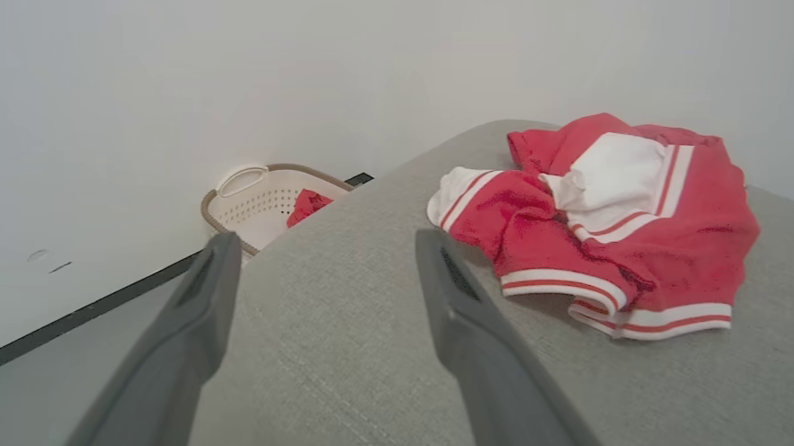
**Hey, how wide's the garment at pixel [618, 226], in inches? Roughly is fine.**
The real width of the garment at pixel [618, 226] is roughly 8 inches.

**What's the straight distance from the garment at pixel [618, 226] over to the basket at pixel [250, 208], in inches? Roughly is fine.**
A string stretched from the garment at pixel [618, 226] to the basket at pixel [250, 208] would measure 25 inches.

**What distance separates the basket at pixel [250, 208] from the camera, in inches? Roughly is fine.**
From where the picture was taken, the basket at pixel [250, 208] is about 33 inches away.

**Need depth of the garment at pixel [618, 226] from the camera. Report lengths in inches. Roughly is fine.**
From the lens, the garment at pixel [618, 226] is about 11 inches away.

